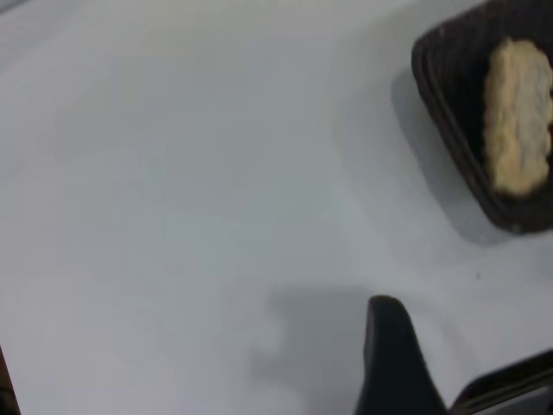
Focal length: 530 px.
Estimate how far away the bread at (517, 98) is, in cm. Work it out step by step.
Actual size ≈ 14.3 cm
Edge pixels: (516, 195), (519, 41)
Apparent size = sqrt((519 - 516)^2 + (195 - 41)^2) = 154 px
Distance from the camera = focal length * actual size / apparent size = 530 * 14.3 / 154 = 49.2 cm
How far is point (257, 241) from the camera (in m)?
0.552
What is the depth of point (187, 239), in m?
0.563
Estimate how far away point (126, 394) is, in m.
0.548
